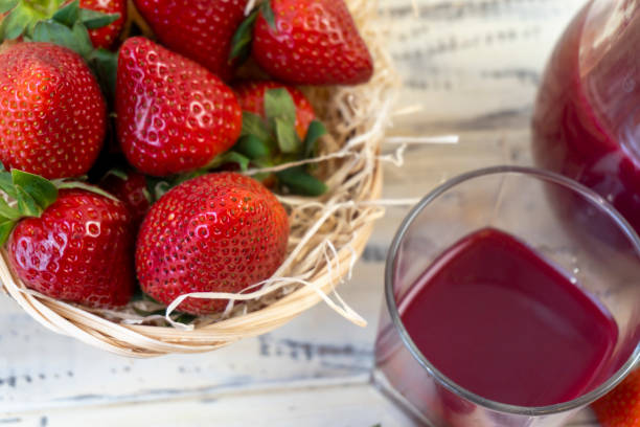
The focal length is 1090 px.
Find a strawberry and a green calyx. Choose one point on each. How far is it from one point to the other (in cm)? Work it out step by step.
Strawberry: at (210, 240), depth: about 27.5 cm
Green calyx: at (277, 144), depth: about 31.3 cm
Difference in the image plane: about 3.1 cm
Depth difference = 31.3 - 27.5 = 3.8 cm
Total distance = sqrt(difference in the image plane^2 + depth difference^2) = sqrt(3.1^2 + 3.8^2) = 4.9 cm
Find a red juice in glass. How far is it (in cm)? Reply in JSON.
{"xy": [507, 322], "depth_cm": 30.1}
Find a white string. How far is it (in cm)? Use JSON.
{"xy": [424, 139], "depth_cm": 32.4}
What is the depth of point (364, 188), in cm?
31.6
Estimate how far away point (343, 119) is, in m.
0.337
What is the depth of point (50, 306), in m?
0.284
